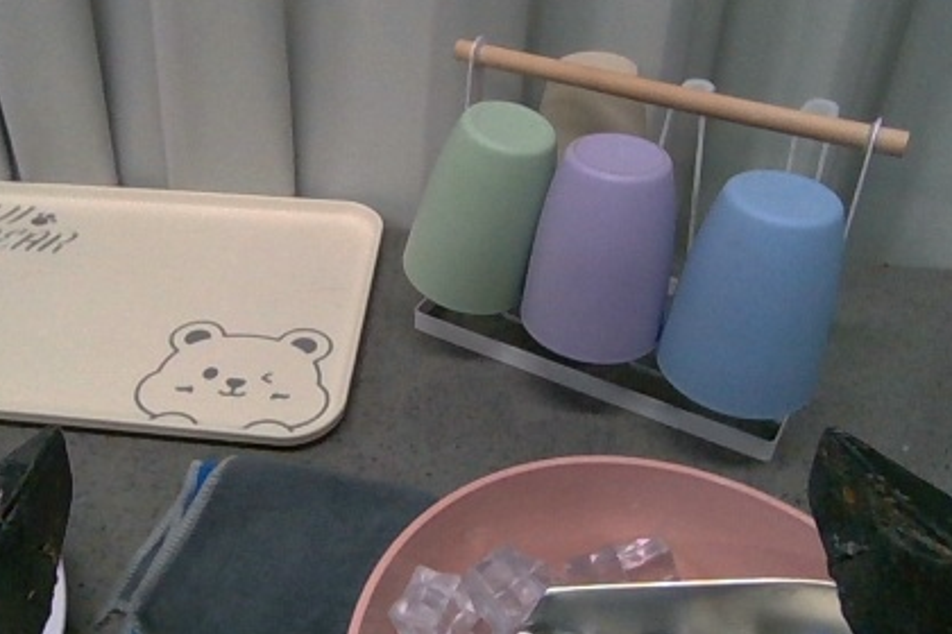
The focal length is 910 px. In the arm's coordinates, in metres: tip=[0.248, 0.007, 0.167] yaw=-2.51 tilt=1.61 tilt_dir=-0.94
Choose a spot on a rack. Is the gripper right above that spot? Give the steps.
Rack: pixel (687, 100)
Where the gripper would land: below the picture
Error right in the picture ≈ 0.174 m
Error up in the picture ≈ 0.398 m
Picture right, in the arm's axes = (cos(yaw), sin(yaw)) = (cos(-2.51), sin(-2.51)) = (-0.807, -0.590)
Picture up, in the arm's axes = (-sin(yaw), cos(yaw)) = (0.590, -0.807)
Move = error right × picture right + error up × picture up = 0.174 × (-0.807, -0.590) + 0.398 × (0.590, -0.807) = (0.094, -0.424) m
New position = tip + move = (0.248, 0.007) + (0.094, -0.424) = (0.342, -0.417) m
Length of the move = √(0.094² + (-0.424)²) = 0.434 m
Lined up (within 0.02 m)? 0.434 ≥ 0.02, so no
